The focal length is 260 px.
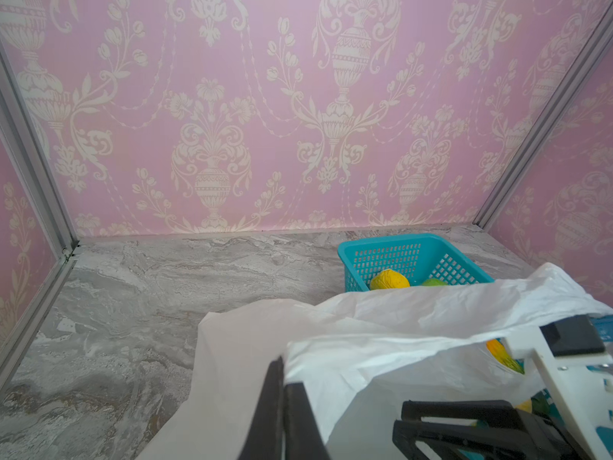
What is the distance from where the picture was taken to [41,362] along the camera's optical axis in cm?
33.9

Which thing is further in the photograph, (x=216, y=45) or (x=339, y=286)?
(x=339, y=286)

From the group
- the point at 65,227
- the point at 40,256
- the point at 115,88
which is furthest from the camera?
the point at 65,227

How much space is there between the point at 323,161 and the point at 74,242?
1.981 feet

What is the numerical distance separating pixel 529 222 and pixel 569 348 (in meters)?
0.824

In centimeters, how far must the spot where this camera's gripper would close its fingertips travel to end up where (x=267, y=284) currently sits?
44.7

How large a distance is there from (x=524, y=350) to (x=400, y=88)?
1.839 ft

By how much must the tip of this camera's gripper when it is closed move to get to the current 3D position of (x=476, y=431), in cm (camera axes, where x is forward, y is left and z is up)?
(8.2, -11.6, -7.0)

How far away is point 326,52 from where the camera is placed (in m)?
0.508

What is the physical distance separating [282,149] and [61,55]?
0.414 m

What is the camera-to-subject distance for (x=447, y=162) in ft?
2.490

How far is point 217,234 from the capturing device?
62.8cm

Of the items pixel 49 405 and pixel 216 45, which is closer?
pixel 49 405

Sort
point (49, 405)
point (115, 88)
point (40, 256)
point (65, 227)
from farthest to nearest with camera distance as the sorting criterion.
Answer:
point (65, 227) → point (40, 256) → point (115, 88) → point (49, 405)

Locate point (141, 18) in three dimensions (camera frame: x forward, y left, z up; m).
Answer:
(0.395, 0.272, 0.323)

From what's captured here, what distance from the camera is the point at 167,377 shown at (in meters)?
0.360

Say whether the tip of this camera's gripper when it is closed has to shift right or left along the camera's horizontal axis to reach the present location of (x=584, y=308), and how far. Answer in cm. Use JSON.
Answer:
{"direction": "right", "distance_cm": 18.6}

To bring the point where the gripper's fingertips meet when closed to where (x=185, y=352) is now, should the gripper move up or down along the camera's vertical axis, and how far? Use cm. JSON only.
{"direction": "down", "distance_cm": 13.0}

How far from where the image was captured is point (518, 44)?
622 millimetres

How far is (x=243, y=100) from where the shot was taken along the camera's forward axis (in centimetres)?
50.8

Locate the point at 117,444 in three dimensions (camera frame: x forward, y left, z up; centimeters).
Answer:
(29.5, 22.7, -24.0)

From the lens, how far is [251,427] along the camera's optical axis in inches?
2.55

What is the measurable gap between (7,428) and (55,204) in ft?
1.217

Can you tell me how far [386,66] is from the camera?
0.558m

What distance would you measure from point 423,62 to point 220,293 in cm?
62.5

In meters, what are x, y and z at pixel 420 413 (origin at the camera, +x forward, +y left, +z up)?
(0.226, -0.094, -0.143)
